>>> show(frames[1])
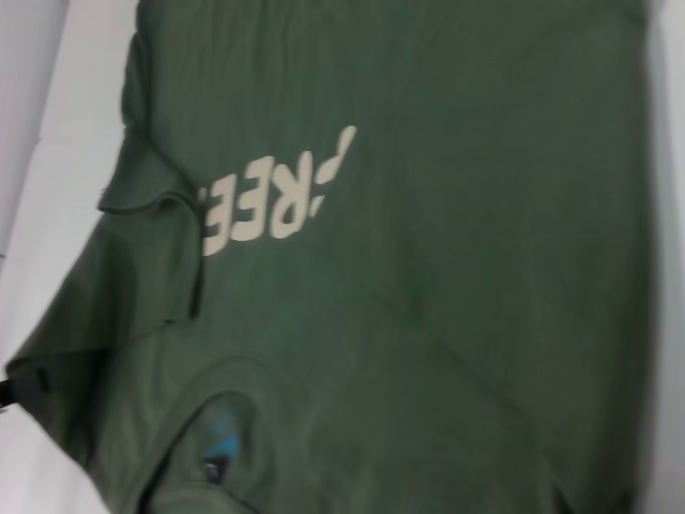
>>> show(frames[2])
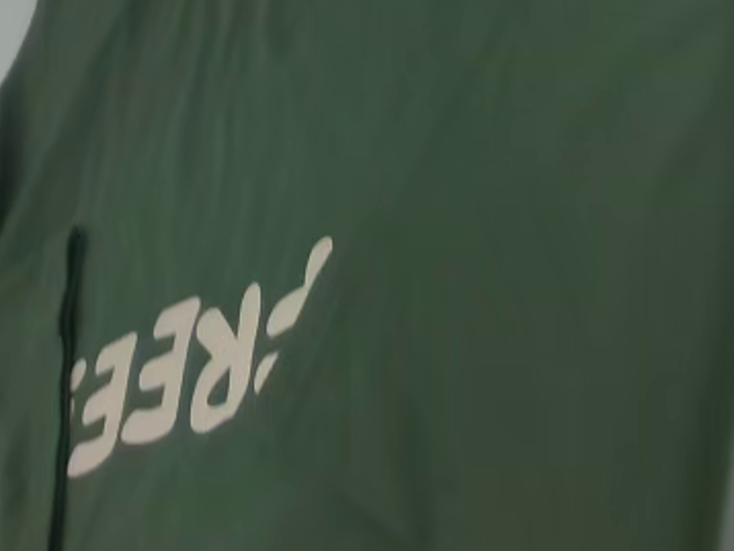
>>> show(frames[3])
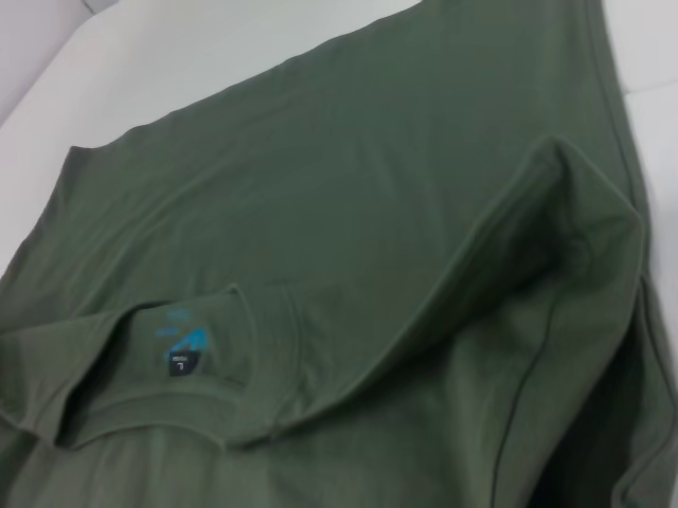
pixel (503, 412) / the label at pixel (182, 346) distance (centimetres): 21
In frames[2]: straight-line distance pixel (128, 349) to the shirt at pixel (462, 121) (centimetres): 18
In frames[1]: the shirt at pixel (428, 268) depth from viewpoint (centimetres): 28
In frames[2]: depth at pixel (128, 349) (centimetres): 47
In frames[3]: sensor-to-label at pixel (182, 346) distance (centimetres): 38
